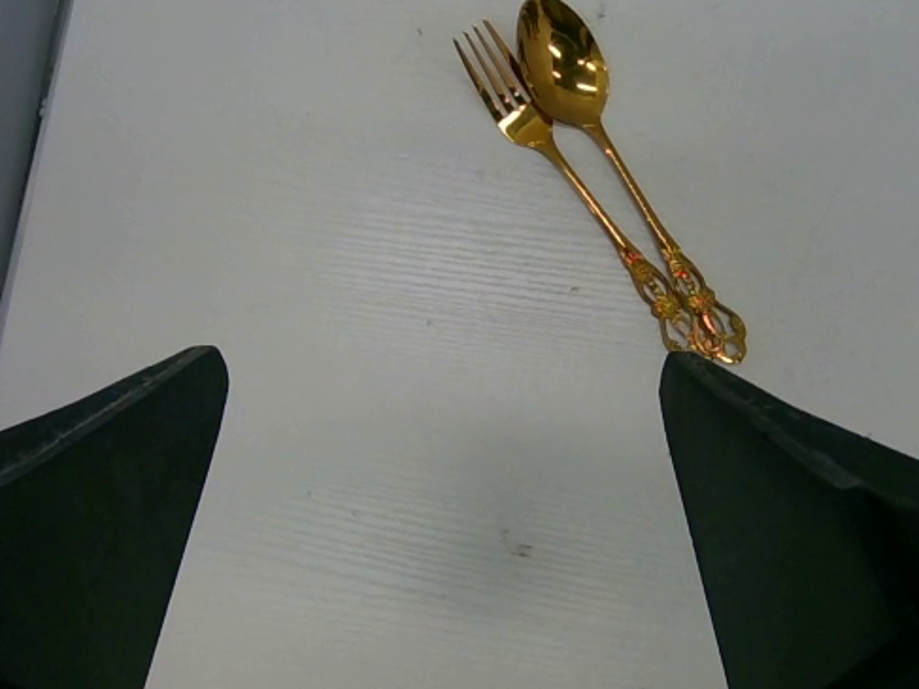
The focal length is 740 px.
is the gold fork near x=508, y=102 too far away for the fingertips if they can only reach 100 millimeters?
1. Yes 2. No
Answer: 1
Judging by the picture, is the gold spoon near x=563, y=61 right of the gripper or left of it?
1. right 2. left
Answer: 1
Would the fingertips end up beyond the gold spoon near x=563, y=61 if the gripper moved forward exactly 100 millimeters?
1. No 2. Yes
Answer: 1
